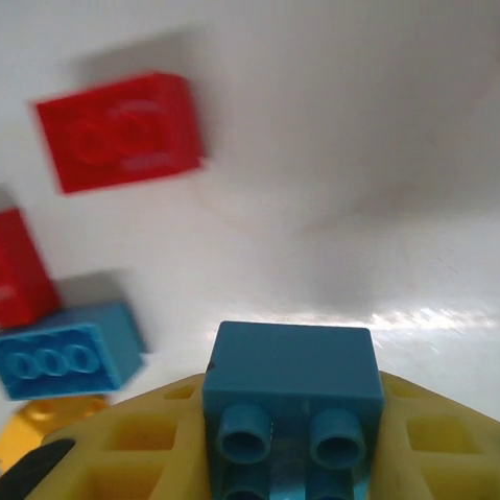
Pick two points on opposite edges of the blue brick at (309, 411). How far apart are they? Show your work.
Real size: about 3.2 cm
Endpoints: (204, 411), (381, 411)
Size in pixels = 381 - 204 = 177 px
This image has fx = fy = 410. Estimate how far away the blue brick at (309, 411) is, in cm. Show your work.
Depth = focal length * real size / size in pixels = 410 * 3.2 / 177 = 7.4 cm
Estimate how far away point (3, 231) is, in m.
0.167
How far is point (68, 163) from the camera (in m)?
0.138
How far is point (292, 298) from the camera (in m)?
0.158
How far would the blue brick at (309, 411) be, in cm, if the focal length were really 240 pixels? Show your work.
Depth = focal length * real size / size in pixels = 240 * 3.2 / 177 = 4.3 cm
